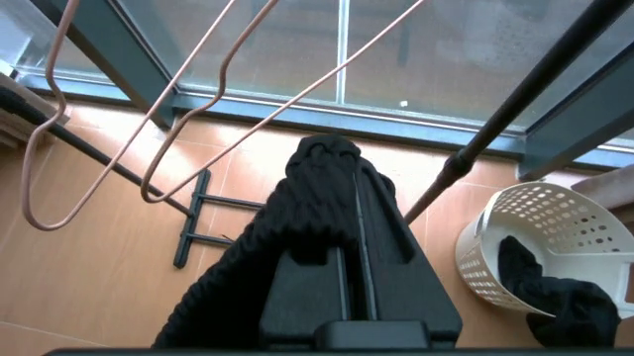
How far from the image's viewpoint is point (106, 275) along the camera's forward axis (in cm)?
115.3

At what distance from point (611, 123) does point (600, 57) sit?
0.182 m

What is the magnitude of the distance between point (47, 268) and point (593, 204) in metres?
1.816

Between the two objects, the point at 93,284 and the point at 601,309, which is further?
the point at 93,284

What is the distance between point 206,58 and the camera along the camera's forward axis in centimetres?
114.8

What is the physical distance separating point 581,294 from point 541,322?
0.127m

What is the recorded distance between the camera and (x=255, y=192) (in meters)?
1.246

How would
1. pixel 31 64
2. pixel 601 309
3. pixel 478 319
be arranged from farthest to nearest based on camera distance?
pixel 31 64, pixel 478 319, pixel 601 309

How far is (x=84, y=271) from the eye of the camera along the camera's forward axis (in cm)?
116.0

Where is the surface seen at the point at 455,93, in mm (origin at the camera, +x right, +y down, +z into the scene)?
(472, -288, 1092)

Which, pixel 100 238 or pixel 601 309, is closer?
pixel 601 309

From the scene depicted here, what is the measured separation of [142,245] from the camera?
119.0cm

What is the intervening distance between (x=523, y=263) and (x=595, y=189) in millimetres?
337

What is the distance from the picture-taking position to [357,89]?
1.167 m

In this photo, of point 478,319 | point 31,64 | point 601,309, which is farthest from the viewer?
point 31,64

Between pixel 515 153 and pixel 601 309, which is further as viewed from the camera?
pixel 515 153

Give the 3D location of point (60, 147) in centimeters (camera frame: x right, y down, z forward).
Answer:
(-108.5, -12.6, 133.7)

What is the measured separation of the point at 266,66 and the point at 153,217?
717 millimetres

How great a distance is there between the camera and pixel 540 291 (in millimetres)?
956

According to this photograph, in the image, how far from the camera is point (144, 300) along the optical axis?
1122 mm

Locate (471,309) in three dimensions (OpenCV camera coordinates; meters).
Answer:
(0.527, 0.451, 1.088)

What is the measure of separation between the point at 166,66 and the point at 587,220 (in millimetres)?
1507

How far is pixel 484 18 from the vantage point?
79.9cm
